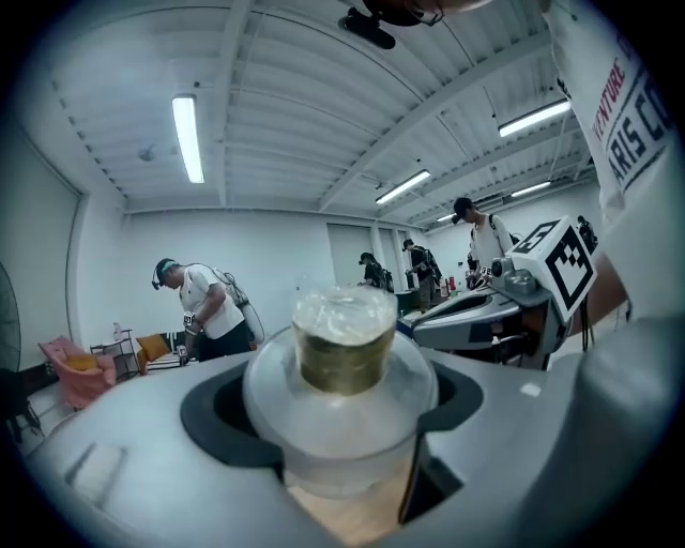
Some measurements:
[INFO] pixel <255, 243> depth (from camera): 113.7 in
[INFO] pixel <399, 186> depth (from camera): 106.7 in
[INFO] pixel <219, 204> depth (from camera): 95.4 in
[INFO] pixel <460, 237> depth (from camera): 197.2 in
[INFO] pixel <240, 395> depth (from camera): 2.4 in
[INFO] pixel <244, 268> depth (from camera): 107.3 in
